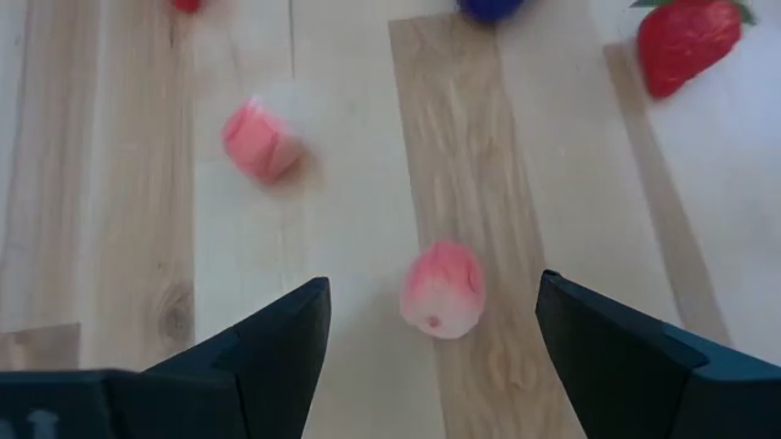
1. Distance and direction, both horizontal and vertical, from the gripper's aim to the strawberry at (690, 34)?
Right: 9.9 cm and up: 7.2 cm
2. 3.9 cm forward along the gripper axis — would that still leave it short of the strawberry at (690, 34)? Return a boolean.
True
